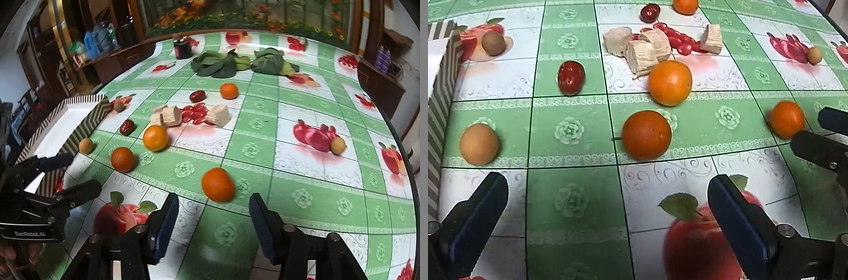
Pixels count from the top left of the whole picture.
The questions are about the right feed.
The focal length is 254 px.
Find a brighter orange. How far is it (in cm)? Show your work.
Position in the image: (669, 82)
Endpoints: (669, 60), (669, 107)
Size in the image = 107 − 60 = 47 px
Real size ≈ 3.5 cm
Distance from the camera = focal length × real size / size in the image = 254 × 3.5 / 47 = 18.9 cm
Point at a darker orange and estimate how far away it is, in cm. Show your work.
Position in the image: (646, 135)
Endpoints: (620, 135), (672, 135)
Size in the image = 672 − 620 = 52 px
Real size ≈ 3.1 cm
Distance from the camera = focal length × real size / size in the image = 254 × 3.1 / 52 = 15.1 cm
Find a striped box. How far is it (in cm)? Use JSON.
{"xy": [438, 104], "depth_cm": 14.8}
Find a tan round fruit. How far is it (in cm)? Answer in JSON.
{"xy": [479, 144], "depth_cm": 14.1}
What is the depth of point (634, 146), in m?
0.148
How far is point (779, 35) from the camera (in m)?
0.285
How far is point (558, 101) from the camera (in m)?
0.190
